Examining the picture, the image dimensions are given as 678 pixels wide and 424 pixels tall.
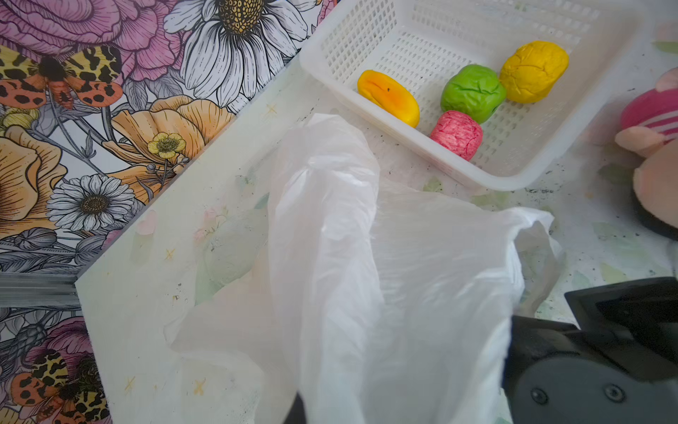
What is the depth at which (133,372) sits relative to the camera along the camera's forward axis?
0.398 metres

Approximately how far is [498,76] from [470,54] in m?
0.059

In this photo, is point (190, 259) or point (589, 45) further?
point (190, 259)

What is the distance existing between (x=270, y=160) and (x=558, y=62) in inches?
17.23

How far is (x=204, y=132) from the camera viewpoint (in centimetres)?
51.7

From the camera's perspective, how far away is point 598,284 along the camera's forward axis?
0.277 m

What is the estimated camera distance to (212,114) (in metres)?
0.505

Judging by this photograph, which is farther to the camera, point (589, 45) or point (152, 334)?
point (152, 334)

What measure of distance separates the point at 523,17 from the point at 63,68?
643mm

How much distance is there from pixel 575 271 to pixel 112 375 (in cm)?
70.4

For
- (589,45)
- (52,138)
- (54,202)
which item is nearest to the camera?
(589,45)

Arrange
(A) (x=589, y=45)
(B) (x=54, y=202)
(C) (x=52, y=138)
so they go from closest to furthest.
(A) (x=589, y=45) → (C) (x=52, y=138) → (B) (x=54, y=202)

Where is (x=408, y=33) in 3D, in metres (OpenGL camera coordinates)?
(0.148, 0.299, -0.448)

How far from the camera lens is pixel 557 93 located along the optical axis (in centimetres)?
32.3

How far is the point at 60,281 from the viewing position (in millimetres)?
495

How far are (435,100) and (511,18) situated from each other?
136 mm

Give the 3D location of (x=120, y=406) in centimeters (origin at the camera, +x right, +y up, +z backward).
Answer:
(-33.8, -30.7, -38.5)

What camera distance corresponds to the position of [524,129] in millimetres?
344

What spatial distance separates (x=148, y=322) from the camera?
16.50 inches

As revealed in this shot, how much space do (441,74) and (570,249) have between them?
302 millimetres

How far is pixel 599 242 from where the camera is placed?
28.9 cm

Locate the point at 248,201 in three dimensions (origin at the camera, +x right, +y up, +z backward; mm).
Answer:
(-151, 4, -441)

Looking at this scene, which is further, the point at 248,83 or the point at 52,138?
the point at 248,83
